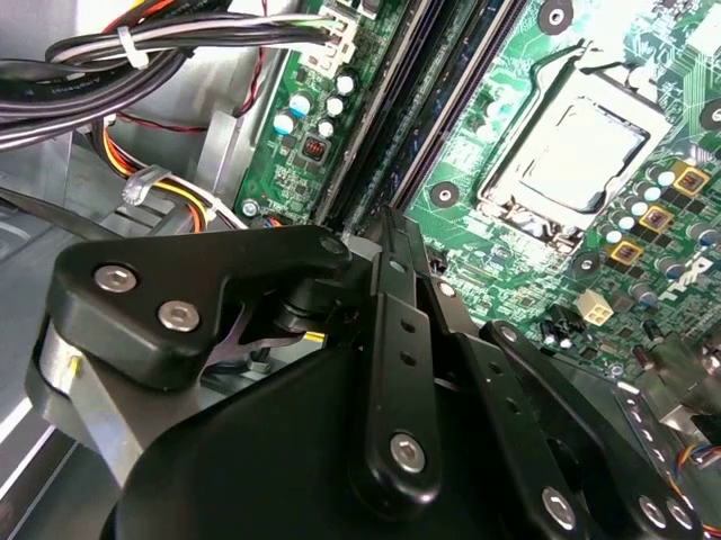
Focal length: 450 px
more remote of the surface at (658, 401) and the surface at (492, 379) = The surface at (658, 401)
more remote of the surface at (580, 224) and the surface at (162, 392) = The surface at (580, 224)
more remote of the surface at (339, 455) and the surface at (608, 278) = The surface at (608, 278)
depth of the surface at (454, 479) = 0.071 m
